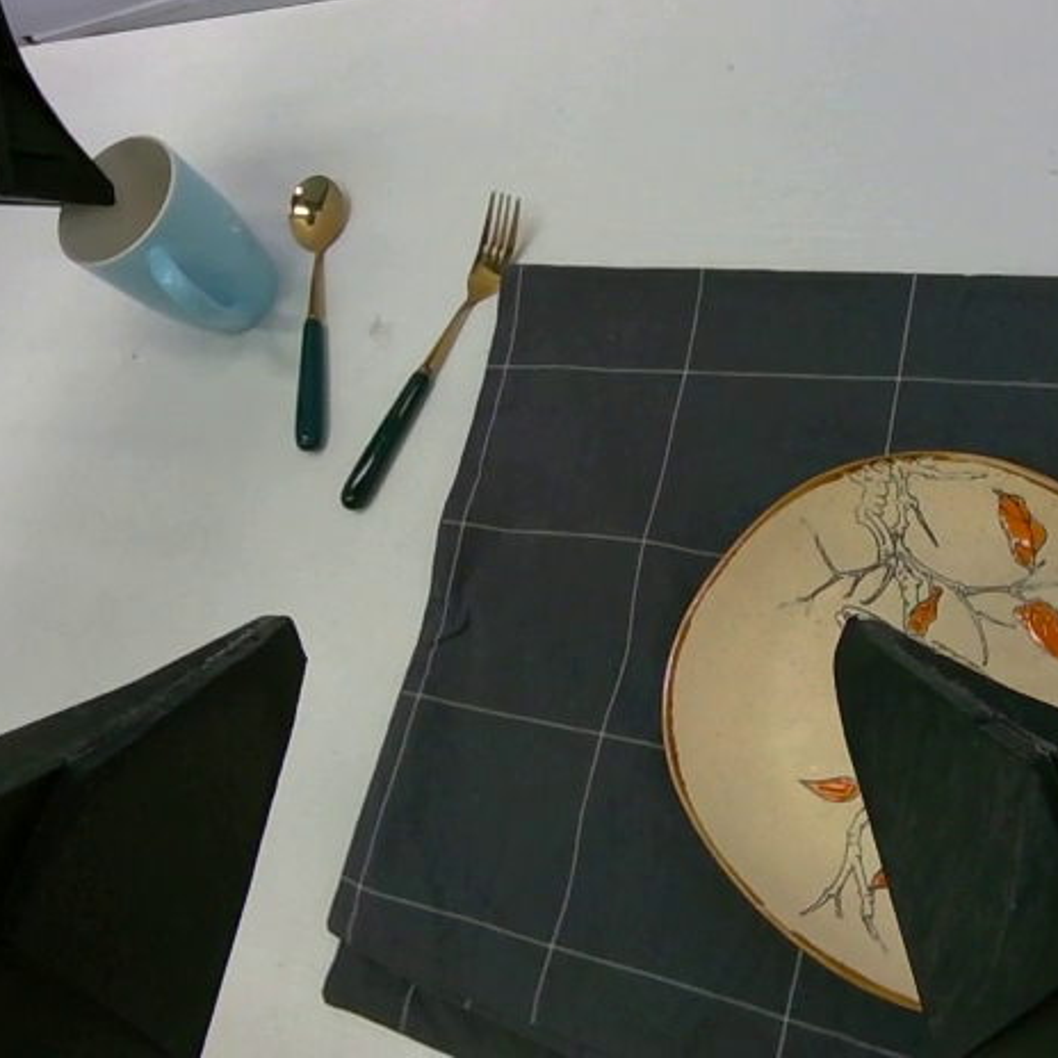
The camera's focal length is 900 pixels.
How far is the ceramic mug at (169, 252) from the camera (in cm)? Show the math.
True size ~ 7.4 cm
Endpoints: (137, 300), (213, 189)
Apparent size = sqrt((213 - 137)**2 + (300 - 189)**2) = 135 px
Depth = focal length * true size / apparent size = 900 * 7.4 / 135 = 49.3 cm
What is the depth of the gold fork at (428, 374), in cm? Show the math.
True size ~ 19.4 cm
Endpoints: (361, 506), (517, 199)
Apparent size = sqrt((517 - 361)**2 + (506 - 199)**2) = 344 px
Depth = focal length * true size / apparent size = 900 * 19.4 / 344 = 50.8 cm
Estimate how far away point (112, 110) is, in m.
0.69
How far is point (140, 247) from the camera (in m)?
0.46
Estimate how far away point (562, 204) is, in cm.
49.6
